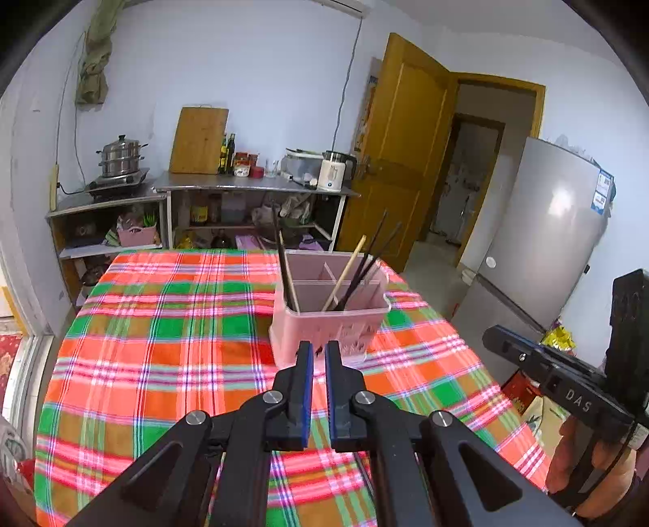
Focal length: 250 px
(1) Which of the point at (472, 156) and the point at (187, 370) is at the greater distance from the camera? Use a full sentence.
Solution: Of the pair the point at (472, 156) and the point at (187, 370), the one farther out is the point at (472, 156).
(2) Now determine: the point at (486, 179) or the point at (461, 255), which is farther from the camera? Use a full sentence.
Solution: Between the point at (461, 255) and the point at (486, 179), the one that lies farther from the camera is the point at (461, 255).
(3) Relative to the camera, is the point at (132, 193) farther off than the point at (301, 349)?
Solution: Yes.
(4) What depth does the camera see the point at (294, 323) at (mm)? Use a full sentence.
Solution: The camera depth at the point at (294, 323) is 293 mm.
(5) Measure how far the point at (294, 323) and the point at (187, 370) are from each other. Use mm. Use a full sentence.
Solution: Going straight from the point at (294, 323) to the point at (187, 370) covers 169 mm.
(6) Estimate, in the real 3D scene, the distance from the point at (132, 193) to the point at (461, 255). Use mm. Use a full sentence.
Solution: The point at (132, 193) and the point at (461, 255) are 3373 mm apart.
(7) How far does the point at (301, 349) sit from the point at (486, 179) (mm)? Reply in plain English.
Solution: Straight-line distance, the point at (486, 179) to the point at (301, 349): 3242 mm.
